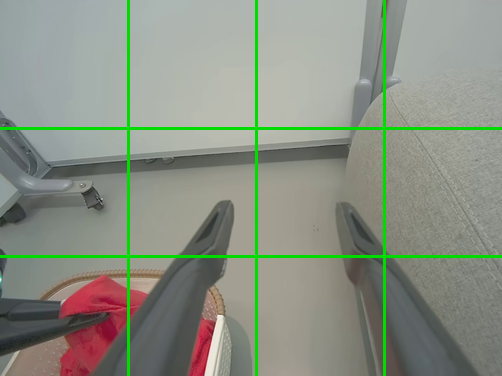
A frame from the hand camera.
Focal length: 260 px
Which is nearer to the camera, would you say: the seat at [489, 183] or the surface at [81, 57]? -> The seat at [489, 183].
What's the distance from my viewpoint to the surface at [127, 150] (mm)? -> 784 mm.
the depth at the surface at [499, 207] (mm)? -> 160 mm.
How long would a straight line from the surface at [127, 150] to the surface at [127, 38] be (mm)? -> 318 mm.
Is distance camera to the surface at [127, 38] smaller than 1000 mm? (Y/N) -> Y.
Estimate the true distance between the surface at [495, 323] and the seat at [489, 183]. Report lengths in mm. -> 99 mm.
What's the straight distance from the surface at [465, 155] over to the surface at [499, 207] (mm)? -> 59 mm.
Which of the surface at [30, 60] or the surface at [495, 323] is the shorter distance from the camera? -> The surface at [495, 323].
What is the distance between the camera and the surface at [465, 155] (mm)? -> 200 mm.
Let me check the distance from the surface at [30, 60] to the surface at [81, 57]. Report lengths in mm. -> 130 mm.
